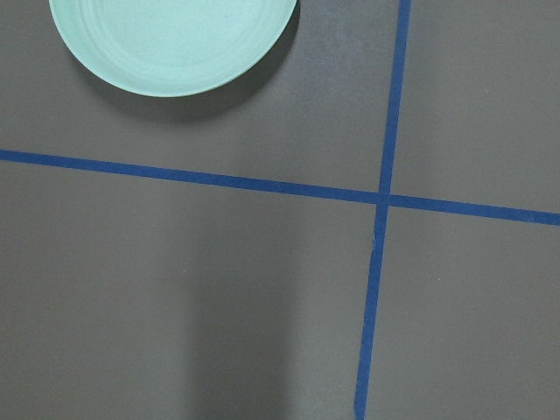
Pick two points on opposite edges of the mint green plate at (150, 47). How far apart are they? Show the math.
True size ≈ 17.9 cm
Edges: (69, 48), (269, 48)
Size in pixels = 269 − 69 = 200 px
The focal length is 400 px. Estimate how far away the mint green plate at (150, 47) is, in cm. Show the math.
Distance = focal length × true size ÷ size in pixels = 400 × 17.9 ÷ 200 = 35.8 cm
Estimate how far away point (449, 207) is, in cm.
35.5
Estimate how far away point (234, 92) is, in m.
0.374
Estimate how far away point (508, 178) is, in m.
0.352
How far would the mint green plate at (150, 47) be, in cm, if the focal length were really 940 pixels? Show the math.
Distance = focal length × true size ÷ size in pixels = 940 × 17.9 ÷ 200 = 84.1 cm
